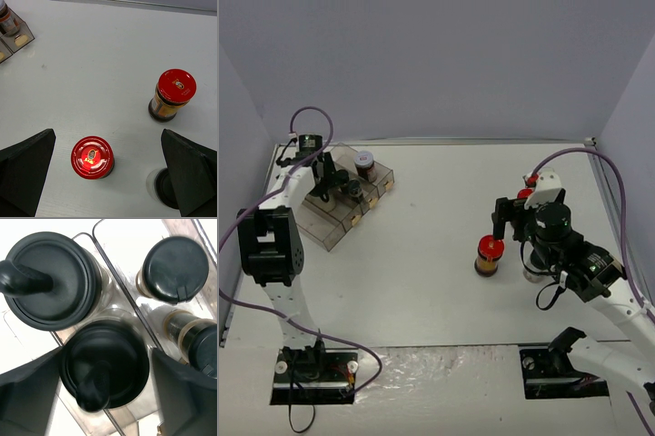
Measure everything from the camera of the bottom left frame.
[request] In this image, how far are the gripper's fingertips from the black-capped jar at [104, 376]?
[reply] Measured from the fingertips, the black-capped jar at [104, 376] is 5.5 centimetres away.
